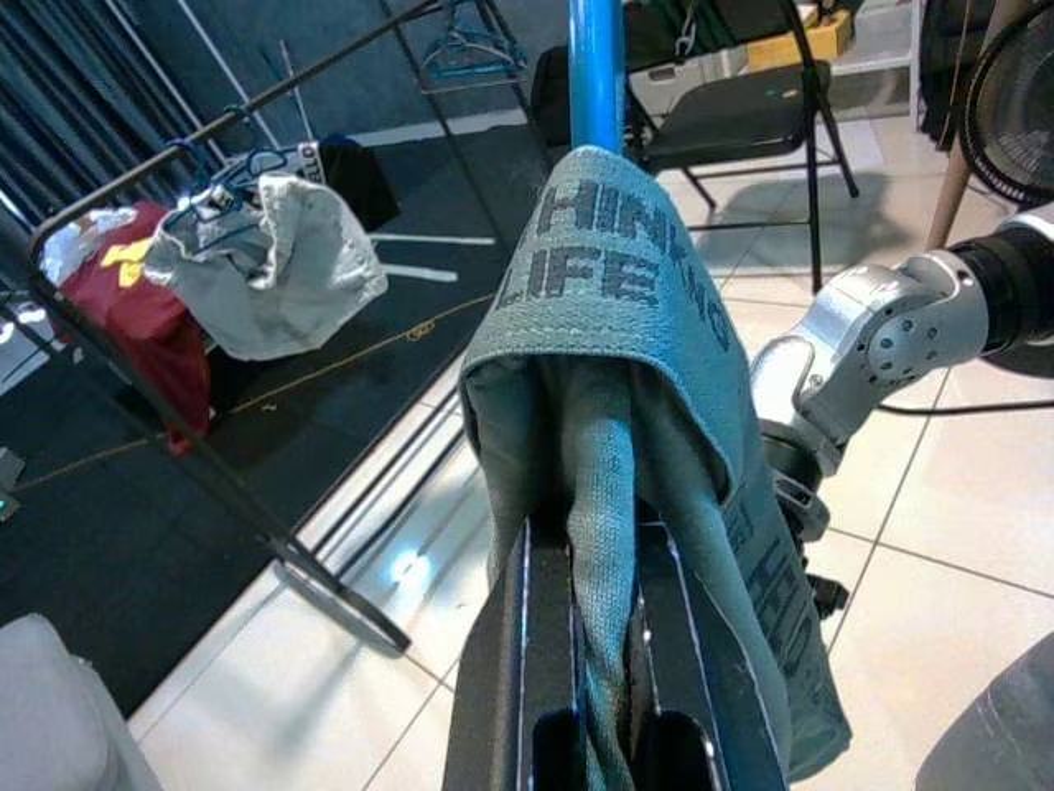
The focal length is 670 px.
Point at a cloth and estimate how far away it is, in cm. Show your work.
Position in the image: (272, 279)
Edges: (224, 214), (329, 337)
Apparent size = sqrt((329 - 224)^2 + (337 - 214)^2) = 162 px
Actual size ≈ 25.0 cm
Depth = focal length * actual size / apparent size = 670 * 25.0 / 162 = 103.4 cm
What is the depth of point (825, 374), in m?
0.334
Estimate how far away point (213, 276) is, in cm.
108.6
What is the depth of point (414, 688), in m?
1.203
